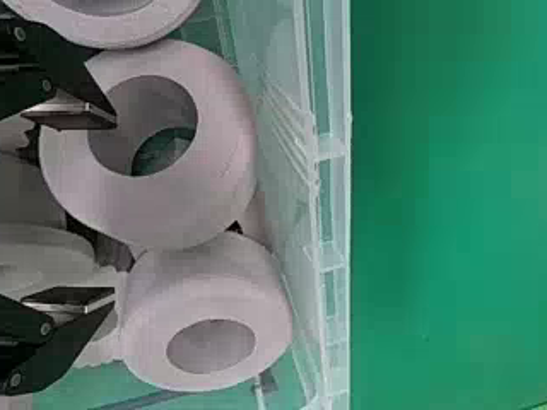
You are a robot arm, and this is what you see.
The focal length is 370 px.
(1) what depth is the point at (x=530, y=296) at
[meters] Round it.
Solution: 0.45 m
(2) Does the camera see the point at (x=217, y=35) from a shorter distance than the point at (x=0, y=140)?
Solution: No
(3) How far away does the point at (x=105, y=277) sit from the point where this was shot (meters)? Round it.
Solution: 0.23 m
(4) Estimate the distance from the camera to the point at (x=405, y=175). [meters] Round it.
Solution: 0.31 m
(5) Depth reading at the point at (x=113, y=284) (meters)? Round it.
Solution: 0.23 m
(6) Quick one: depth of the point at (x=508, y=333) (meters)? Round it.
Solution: 0.48 m
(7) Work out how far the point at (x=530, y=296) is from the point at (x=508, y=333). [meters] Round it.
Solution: 0.07 m
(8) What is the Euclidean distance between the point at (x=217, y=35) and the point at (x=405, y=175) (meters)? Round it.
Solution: 0.19 m
